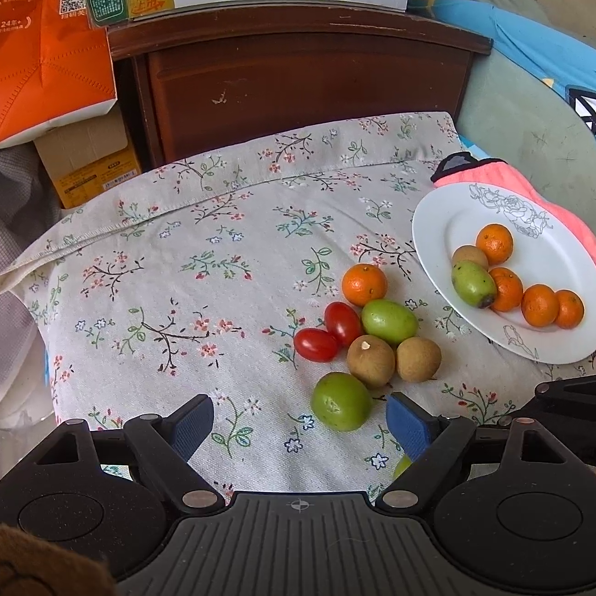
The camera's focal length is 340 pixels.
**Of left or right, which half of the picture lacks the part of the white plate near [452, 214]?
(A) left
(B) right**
(A) left

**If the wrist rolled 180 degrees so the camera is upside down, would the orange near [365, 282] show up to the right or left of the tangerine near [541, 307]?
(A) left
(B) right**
(B) right

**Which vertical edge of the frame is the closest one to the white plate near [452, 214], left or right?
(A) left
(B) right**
(B) right

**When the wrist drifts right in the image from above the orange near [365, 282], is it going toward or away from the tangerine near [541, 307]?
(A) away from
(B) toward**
(B) toward

